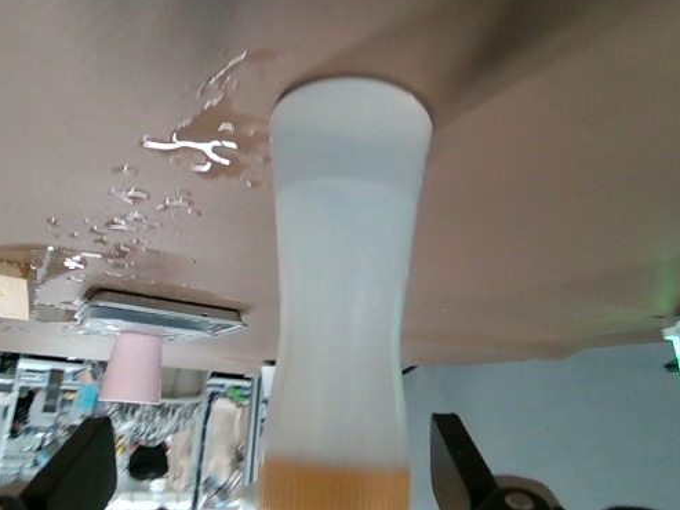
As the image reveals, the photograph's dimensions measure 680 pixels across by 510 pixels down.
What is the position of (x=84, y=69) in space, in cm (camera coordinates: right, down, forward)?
(-10.3, -7.5, 20.6)

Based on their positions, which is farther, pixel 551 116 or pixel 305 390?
pixel 551 116

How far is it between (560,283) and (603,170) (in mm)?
238

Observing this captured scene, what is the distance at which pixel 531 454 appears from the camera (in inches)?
66.30

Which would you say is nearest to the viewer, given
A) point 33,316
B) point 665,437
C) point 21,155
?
point 21,155

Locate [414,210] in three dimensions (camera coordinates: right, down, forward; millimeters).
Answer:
(29, -18, 214)

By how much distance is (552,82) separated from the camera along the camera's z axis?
20.4cm

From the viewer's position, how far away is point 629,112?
0.22 meters

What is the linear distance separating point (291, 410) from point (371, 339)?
0.04 meters

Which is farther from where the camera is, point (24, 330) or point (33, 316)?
point (24, 330)

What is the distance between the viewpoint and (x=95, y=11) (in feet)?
0.57

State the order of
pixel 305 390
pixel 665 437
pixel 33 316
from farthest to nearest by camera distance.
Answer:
pixel 665 437
pixel 33 316
pixel 305 390

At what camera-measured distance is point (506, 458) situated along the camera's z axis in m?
1.76

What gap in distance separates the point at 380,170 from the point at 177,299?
519mm

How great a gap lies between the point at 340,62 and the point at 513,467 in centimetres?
179.3

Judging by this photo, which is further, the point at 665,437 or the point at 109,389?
the point at 665,437

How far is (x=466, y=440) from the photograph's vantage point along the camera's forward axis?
0.441ft

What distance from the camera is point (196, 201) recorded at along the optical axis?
1.117 feet

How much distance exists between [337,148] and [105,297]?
50.4 cm

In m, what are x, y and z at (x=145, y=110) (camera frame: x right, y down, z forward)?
(-0.089, -0.066, 0.235)

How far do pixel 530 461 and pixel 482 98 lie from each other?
1705 millimetres

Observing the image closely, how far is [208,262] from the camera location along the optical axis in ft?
1.59

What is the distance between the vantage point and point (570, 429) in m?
1.57
